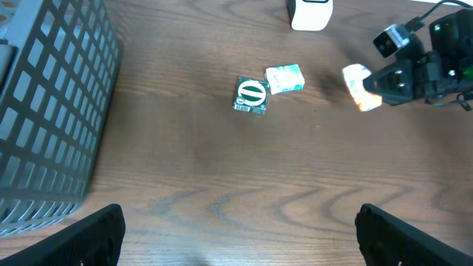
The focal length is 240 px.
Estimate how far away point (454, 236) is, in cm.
46.0
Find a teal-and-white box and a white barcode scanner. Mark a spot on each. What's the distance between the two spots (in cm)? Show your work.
Teal-and-white box: at (284, 77), depth ≈ 49.3 cm
White barcode scanner: at (309, 11), depth ≈ 53.7 cm
Gap in the image plane ≈ 17.3 cm
Depth gap = 53.7 - 49.3 = 4.4 cm
Total distance = √(gap in the image plane² + depth gap²) = √(17.3² + 4.4²) = 17.9 cm
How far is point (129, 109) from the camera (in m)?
0.458
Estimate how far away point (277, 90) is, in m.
0.494
